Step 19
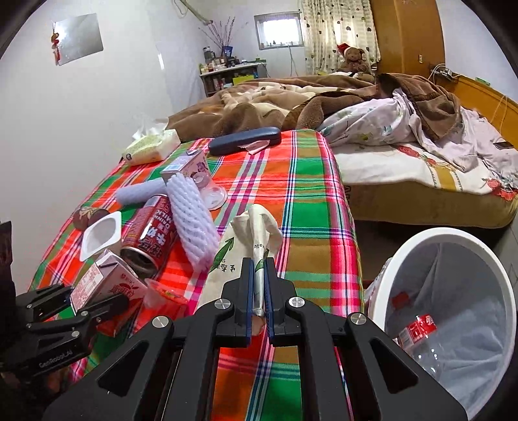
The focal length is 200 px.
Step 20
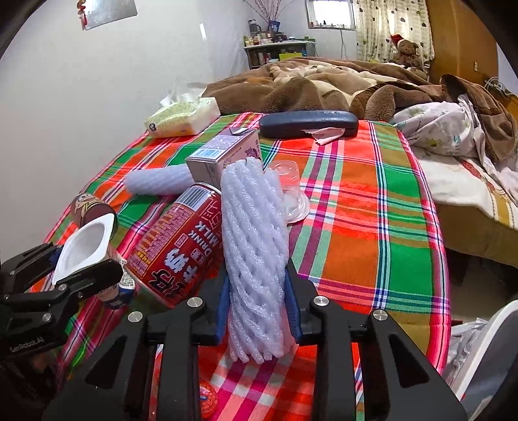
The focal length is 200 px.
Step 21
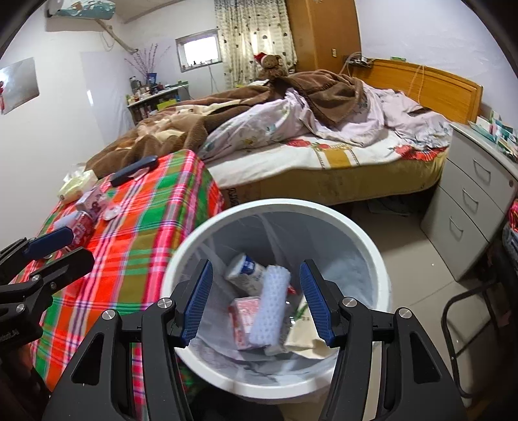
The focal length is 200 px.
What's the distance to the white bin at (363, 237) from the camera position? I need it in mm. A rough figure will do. Roughly 204 millimetres.
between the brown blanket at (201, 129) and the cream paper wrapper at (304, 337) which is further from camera The brown blanket lies farther out.
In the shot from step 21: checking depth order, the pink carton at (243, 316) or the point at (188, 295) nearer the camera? The point at (188, 295) is closer.
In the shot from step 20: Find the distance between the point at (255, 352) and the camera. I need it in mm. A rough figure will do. It's roughly 84 millimetres from the lens.
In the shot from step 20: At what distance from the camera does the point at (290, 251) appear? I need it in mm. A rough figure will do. About 148 millimetres.
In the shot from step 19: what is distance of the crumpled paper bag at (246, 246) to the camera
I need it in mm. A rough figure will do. The depth is 134 millimetres.
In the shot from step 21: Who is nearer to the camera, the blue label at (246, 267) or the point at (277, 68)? Pretty sure it's the blue label at (246, 267).
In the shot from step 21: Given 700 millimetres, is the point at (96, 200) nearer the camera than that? Yes
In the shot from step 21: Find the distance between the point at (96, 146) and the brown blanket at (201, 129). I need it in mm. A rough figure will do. Roughly 1541 millimetres.
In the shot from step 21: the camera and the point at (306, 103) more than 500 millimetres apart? Yes
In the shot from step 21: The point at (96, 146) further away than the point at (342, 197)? Yes
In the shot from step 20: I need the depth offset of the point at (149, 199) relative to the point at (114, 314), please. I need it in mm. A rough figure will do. by 98 millimetres
